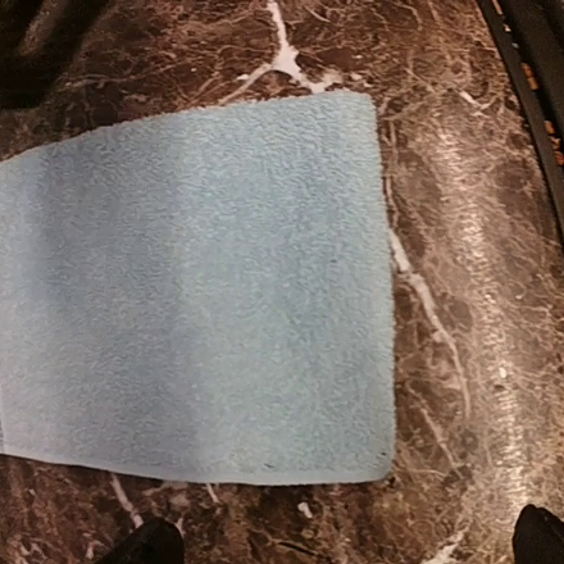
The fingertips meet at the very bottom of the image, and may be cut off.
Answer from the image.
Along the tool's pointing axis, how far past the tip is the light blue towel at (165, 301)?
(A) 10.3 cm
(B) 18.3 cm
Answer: (A)
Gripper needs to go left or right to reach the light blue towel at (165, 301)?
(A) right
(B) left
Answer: (B)
